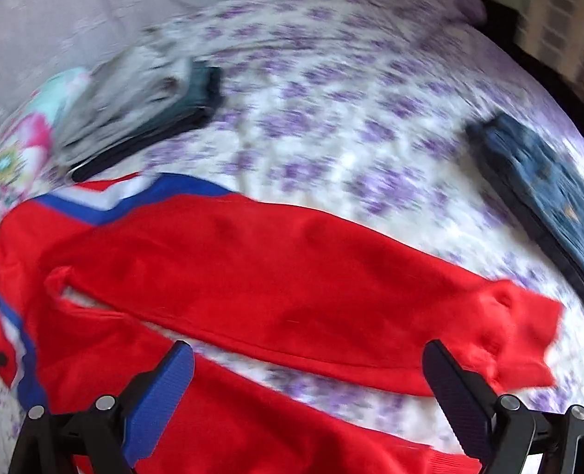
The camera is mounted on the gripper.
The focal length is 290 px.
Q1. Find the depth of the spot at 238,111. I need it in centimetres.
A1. Approximately 36.9 centimetres.

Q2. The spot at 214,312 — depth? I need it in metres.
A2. The camera is 0.200 metres from the spot at 214,312.

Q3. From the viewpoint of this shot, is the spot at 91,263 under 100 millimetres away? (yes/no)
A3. no

